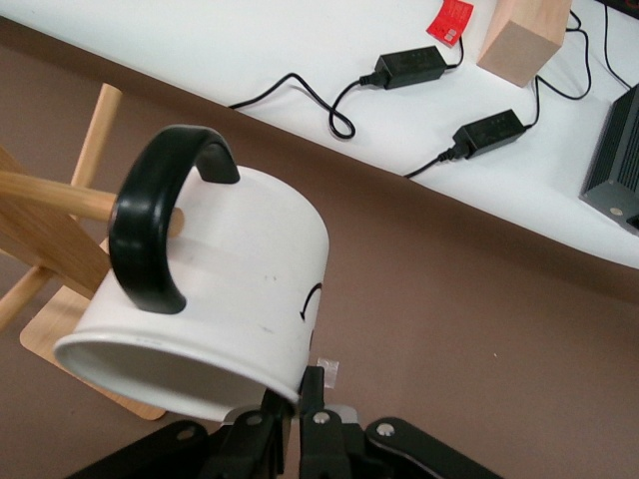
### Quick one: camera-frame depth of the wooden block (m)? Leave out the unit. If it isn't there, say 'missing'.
0.613

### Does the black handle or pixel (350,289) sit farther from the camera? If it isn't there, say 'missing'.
pixel (350,289)

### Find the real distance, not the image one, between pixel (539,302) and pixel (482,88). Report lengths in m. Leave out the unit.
0.372

